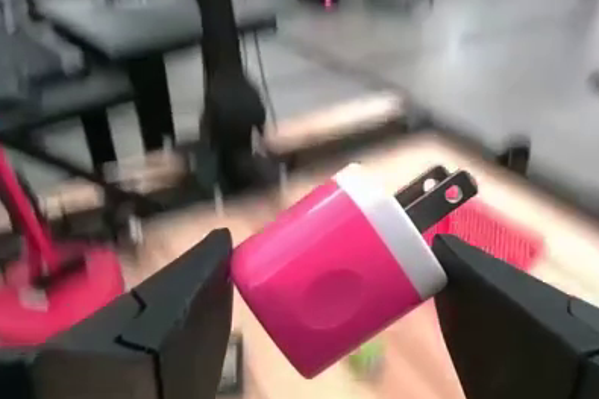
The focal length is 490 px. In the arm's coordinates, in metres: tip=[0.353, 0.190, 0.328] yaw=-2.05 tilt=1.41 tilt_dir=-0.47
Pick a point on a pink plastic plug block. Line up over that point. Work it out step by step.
Pink plastic plug block: at (337, 270)
Going straight down, the gripper lands at: (337, 253)
Offset right in the image: about -0.001 m
Offset up in the image: about -0.015 m
Image right, in the arm's axes = (cos(yaw), sin(yaw)) = (cos(-2.05), sin(-2.05)) = (-0.461, -0.887)
Image up, in the arm's axes = (-sin(yaw), cos(yaw)) = (0.887, -0.461)
Move = offset right * image right + offset up * image up = -0.001 * (-0.461, -0.887) + (-0.015) * (0.887, -0.461) = (-0.013, 0.008) m
Goal = tip + move = (0.353, 0.190) + (-0.013, 0.008) = (0.340, 0.198) m
Distance to move = sqrt((-0.013)^2 + 0.008^2) = 0.015 m
Lined up before moving (within 0.02 m)? 0.015 < 0.02, so yes
